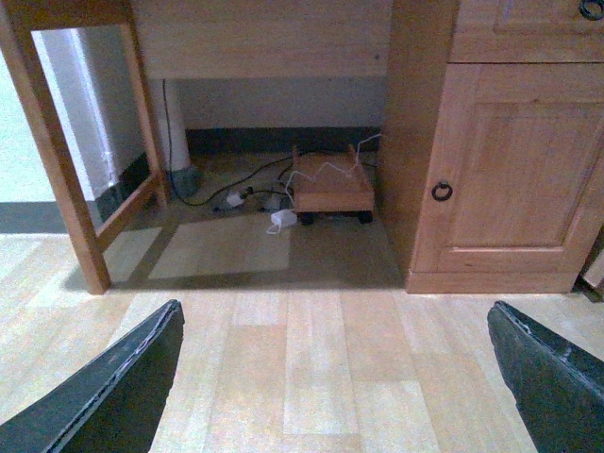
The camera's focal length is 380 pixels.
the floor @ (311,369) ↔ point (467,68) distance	64.1cm.
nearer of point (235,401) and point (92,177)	Point (235,401).
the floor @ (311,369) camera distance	74.8cm.
